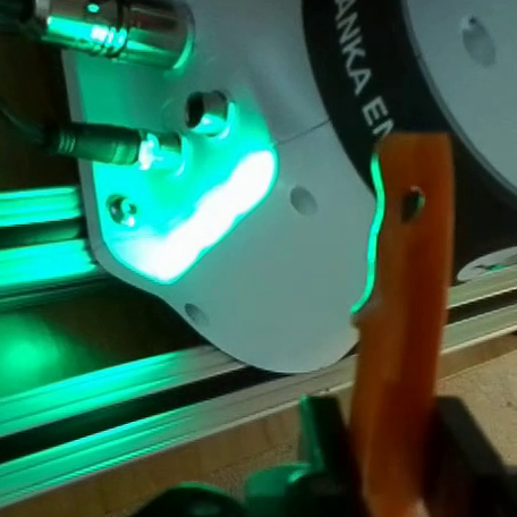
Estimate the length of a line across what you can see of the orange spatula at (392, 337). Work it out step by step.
True size ~ 1.5 cm
Edge pixels: (359, 333), (441, 343)
Apparent size = sqrt((441 - 359)**2 + (343 - 333)**2) = 83 px
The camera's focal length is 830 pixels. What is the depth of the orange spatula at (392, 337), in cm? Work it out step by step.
Depth = focal length * true size / apparent size = 830 * 1.5 / 83 = 15.0 cm
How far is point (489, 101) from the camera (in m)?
0.239
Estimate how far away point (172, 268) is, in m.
0.328
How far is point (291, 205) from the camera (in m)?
0.286
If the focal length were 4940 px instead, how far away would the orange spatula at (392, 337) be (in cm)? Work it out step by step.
Depth = focal length * true size / apparent size = 4940 * 1.5 / 83 = 89.3 cm
